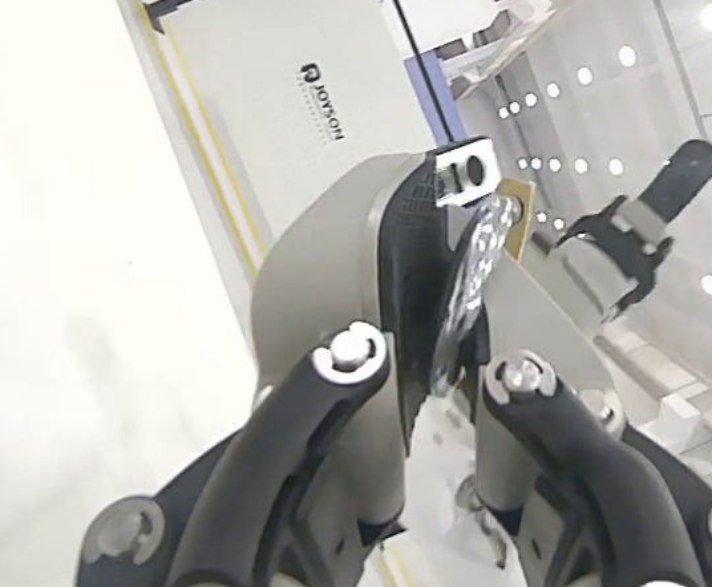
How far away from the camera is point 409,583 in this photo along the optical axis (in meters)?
2.902

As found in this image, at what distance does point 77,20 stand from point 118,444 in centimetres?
34.5

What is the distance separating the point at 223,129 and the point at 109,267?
6.956 ft

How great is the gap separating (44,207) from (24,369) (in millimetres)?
110

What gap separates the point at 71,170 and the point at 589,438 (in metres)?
0.433

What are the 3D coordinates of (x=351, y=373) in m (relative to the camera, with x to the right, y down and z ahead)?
(-0.001, 0.014, 0.116)

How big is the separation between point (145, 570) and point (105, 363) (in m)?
0.350

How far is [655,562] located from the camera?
8.2cm

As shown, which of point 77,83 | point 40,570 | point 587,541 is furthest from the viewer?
point 77,83

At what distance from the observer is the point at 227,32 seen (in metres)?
2.365

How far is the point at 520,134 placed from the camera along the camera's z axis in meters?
8.174

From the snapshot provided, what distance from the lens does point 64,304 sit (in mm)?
401

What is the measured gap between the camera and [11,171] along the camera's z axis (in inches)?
15.27

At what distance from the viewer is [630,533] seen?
0.282 ft

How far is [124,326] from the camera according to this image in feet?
1.499

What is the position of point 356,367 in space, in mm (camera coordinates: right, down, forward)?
(0, 13, 117)

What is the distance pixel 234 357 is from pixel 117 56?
29.2 centimetres

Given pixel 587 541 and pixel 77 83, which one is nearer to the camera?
pixel 587 541

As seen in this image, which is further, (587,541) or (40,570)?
(40,570)

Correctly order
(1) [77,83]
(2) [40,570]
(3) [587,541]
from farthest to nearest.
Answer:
(1) [77,83]
(2) [40,570]
(3) [587,541]

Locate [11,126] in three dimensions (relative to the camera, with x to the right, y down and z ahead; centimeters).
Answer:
(-20.8, -10.1, 40.0)

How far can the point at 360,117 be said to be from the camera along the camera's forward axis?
245.1 cm
